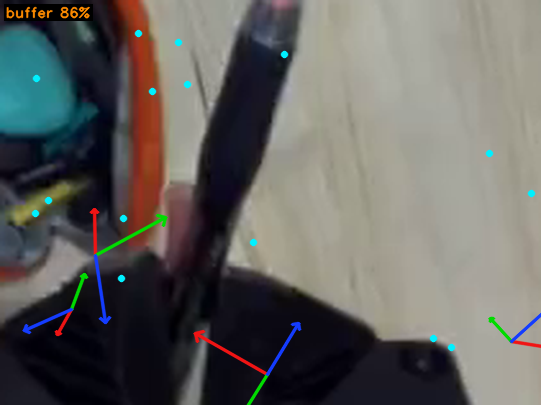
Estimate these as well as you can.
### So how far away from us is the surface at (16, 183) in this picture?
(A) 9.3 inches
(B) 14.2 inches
B

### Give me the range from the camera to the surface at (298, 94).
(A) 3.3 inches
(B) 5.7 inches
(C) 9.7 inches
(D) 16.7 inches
D

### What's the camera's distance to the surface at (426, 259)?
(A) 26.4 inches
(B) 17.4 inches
B

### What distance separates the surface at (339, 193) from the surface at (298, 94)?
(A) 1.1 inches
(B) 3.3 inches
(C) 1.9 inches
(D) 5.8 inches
C

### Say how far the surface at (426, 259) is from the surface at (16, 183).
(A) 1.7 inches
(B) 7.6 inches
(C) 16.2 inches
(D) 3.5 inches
B

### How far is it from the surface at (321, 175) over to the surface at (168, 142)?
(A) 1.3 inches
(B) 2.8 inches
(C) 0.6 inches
B

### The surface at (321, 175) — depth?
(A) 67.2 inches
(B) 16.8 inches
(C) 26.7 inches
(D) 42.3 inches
B

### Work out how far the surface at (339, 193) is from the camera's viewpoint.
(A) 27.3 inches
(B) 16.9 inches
B

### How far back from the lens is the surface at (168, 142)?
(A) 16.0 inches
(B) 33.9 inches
A

